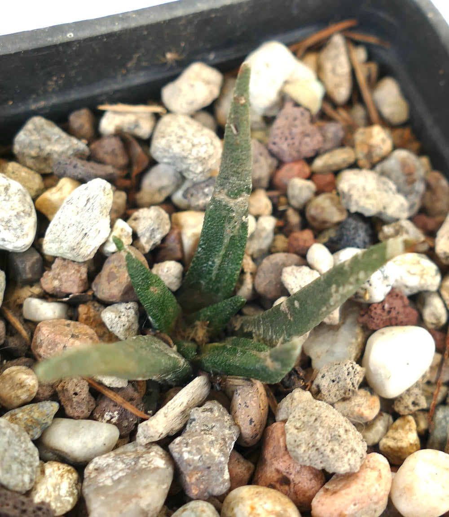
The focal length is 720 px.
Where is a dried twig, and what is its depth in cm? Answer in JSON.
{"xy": [363, 85], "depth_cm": 11.7}
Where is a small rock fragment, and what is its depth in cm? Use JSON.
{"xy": [80, 222], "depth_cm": 8.9}
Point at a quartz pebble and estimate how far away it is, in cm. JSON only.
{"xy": [205, 450], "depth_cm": 8.0}
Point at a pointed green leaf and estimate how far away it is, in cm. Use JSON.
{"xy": [225, 212], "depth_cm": 8.6}
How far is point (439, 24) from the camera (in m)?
0.105
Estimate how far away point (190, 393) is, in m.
0.084
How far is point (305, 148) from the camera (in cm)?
10.9
